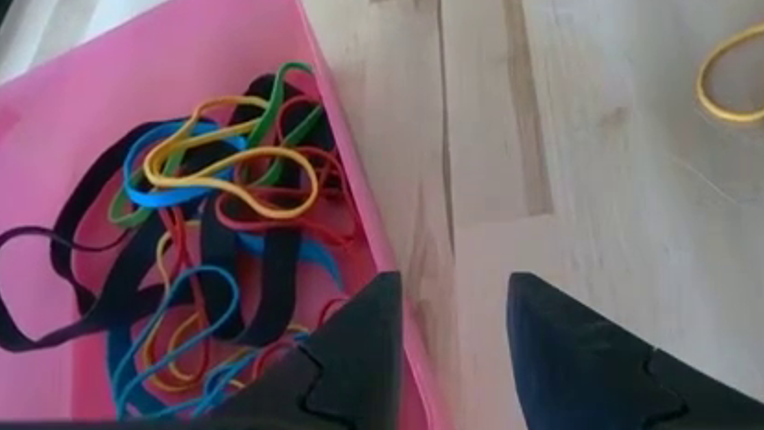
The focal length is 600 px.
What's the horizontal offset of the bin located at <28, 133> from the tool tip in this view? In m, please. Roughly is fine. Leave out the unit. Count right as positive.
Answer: -0.22
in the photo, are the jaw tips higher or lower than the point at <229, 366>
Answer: higher
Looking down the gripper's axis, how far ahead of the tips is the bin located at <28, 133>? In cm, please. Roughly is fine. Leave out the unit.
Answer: 22
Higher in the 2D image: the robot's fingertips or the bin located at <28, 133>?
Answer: the bin located at <28, 133>
